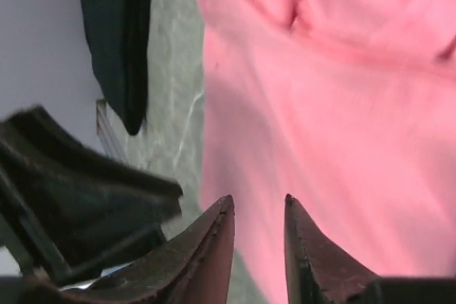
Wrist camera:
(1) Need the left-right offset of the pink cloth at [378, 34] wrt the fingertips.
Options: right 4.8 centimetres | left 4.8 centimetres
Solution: right 4.8 centimetres
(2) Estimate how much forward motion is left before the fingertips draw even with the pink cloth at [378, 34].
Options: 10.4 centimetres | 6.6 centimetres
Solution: 6.6 centimetres
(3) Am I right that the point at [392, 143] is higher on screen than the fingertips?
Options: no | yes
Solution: yes
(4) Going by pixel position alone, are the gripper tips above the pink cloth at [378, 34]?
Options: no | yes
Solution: no
